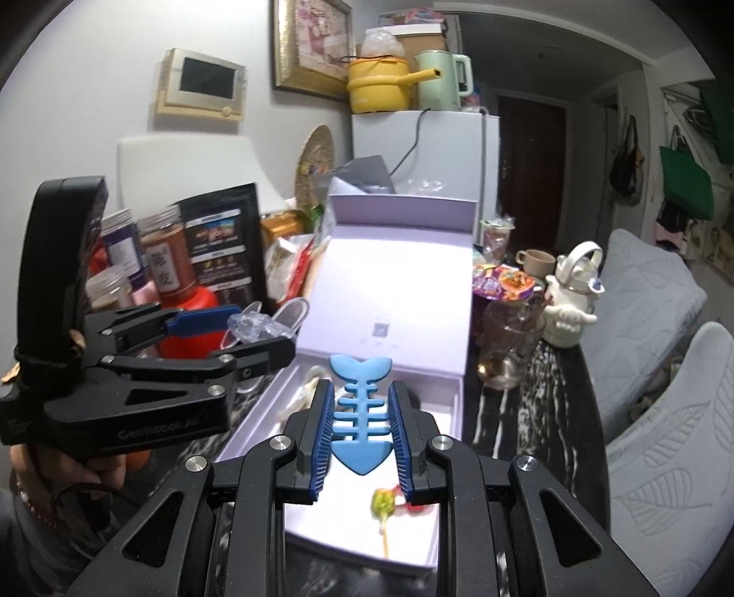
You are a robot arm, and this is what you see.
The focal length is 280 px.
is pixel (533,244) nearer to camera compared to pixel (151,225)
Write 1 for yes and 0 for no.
0
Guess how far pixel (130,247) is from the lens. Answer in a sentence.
From the viewpoint of this photo, pixel (130,247) is 11.3 inches away.
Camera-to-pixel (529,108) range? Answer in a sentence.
The distance between the lens and pixel (529,108) is 89.3 inches.
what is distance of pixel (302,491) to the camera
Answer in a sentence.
From the lens, pixel (302,491) is about 2.5 inches away.
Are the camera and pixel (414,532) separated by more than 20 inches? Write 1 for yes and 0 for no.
0
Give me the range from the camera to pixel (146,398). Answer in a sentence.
From the lens, pixel (146,398) is about 3.3 inches away.
